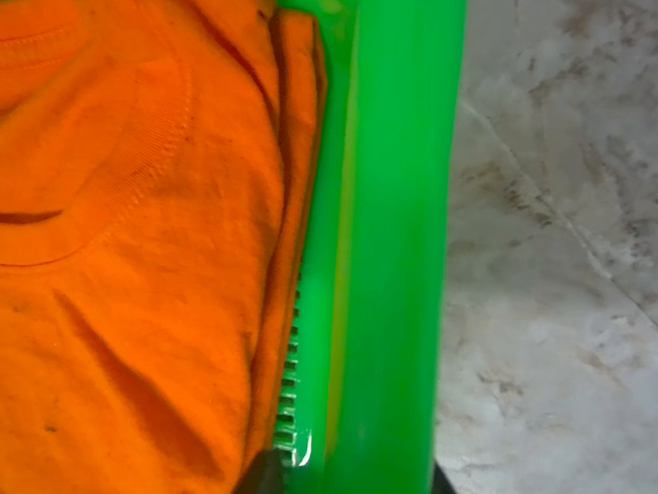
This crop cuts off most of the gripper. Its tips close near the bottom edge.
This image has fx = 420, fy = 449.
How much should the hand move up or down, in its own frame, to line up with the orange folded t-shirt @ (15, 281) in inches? Up 0.1 inches.
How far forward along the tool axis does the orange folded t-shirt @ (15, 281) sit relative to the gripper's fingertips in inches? About 2.7 inches.
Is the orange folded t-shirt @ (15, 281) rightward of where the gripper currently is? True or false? False.
